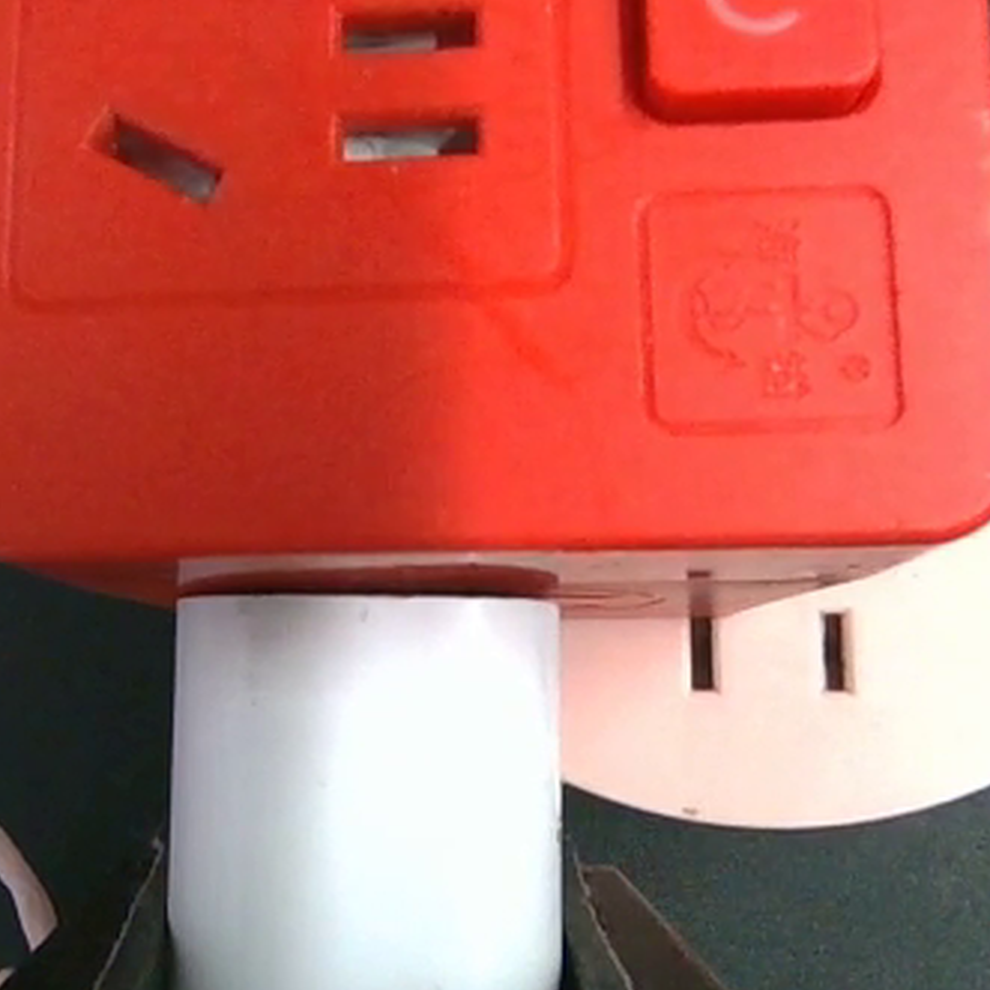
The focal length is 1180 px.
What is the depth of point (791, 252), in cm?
6.1
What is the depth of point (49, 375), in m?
0.064
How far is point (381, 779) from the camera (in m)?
0.077
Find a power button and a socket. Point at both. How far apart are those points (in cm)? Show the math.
Power button: pixel (761, 7), depth ≈ 6.1 cm
Socket: pixel (880, 695), depth ≈ 12.6 cm
Offset across the image ≈ 5.8 cm
Depth offset = 12.6 - 6.1 = 6.5 cm
Straight-line distance = √(offset across the image² + depth offset²) = √(5.8² + 6.5²) = 8.7 cm
